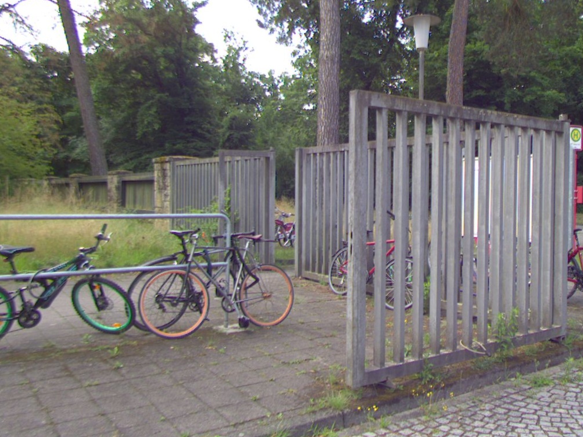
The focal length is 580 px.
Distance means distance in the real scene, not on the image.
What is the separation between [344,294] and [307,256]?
1.69 meters

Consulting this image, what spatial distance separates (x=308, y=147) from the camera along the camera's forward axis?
31.4ft

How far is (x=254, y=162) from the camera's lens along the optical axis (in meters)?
11.3

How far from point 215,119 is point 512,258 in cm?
4184

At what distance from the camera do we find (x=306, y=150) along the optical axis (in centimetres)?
956

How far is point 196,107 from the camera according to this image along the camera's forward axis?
4872 cm

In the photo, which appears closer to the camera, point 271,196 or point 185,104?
point 271,196

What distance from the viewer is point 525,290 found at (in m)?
5.97

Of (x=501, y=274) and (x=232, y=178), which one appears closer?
(x=501, y=274)

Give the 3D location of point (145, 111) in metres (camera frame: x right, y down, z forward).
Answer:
(-10.98, -7.92, 46.05)

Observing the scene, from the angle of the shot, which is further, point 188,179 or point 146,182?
point 146,182

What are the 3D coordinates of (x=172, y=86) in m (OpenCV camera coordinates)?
(-10.11, -11.03, 51.72)

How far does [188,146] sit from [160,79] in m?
7.89

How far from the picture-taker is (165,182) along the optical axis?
50.6ft

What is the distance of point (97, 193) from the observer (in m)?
23.6

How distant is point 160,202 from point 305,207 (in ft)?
23.8

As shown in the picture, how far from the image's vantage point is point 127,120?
48.9 m

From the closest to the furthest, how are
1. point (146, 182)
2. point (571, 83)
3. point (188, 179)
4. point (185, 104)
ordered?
point (188, 179)
point (146, 182)
point (571, 83)
point (185, 104)

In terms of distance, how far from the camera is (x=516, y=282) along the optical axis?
16.8 feet

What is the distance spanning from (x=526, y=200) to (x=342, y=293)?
3.03 m

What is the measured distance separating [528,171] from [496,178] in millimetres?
459

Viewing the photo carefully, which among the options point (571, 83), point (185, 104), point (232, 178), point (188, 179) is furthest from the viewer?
point (185, 104)

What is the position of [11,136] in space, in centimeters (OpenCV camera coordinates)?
(-1116, -323, 2515)
